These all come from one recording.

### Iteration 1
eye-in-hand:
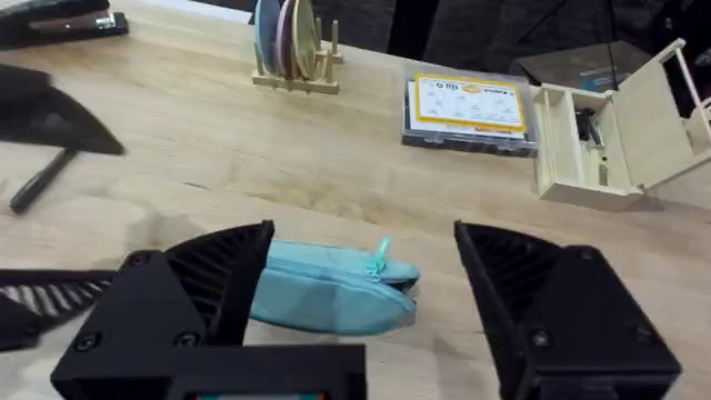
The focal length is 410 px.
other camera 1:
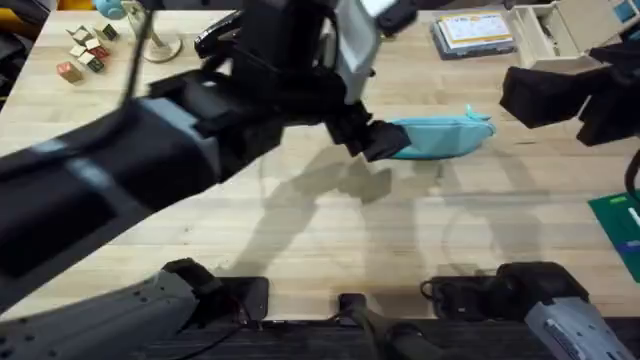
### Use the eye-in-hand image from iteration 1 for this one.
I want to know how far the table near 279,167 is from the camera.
541 mm

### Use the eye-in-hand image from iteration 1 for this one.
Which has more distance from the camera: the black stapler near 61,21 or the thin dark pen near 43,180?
The black stapler


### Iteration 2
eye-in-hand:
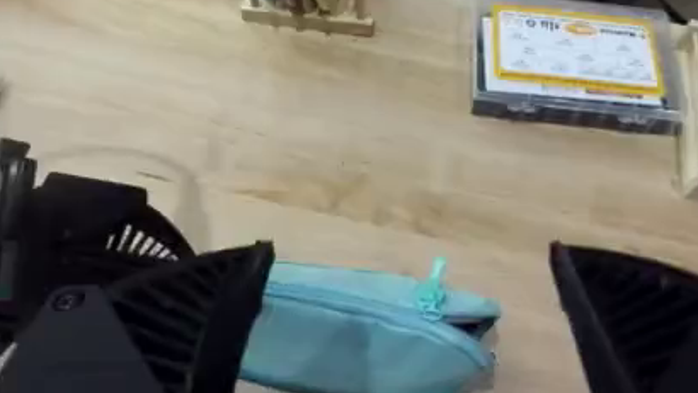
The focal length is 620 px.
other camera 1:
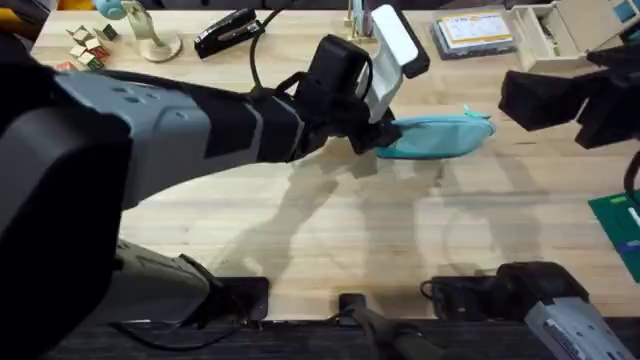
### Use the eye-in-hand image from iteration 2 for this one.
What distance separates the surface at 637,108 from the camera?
539 mm

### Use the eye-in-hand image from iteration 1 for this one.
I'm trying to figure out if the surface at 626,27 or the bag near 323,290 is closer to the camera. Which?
The bag near 323,290

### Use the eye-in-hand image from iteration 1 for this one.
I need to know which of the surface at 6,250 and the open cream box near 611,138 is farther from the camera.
The open cream box near 611,138

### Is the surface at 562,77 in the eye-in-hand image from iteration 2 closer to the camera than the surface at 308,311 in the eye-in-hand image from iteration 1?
No

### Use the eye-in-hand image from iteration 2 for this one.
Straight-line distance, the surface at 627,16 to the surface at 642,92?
97 mm

